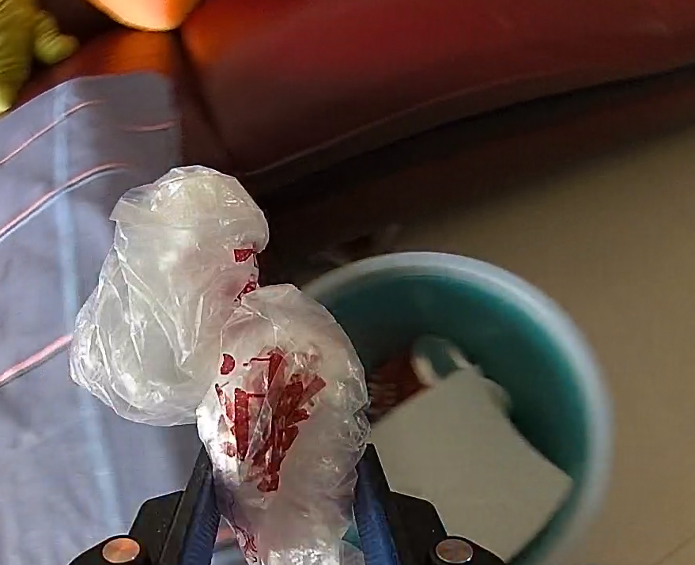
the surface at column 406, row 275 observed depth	321 millimeters.
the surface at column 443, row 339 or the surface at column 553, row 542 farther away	The surface at column 443, row 339.
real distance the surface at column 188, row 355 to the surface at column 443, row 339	292 millimeters.
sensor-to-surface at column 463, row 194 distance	733 millimeters.
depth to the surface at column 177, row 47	684 millimeters.
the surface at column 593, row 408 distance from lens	243 millimeters.
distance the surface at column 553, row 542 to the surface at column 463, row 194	590 millimeters.
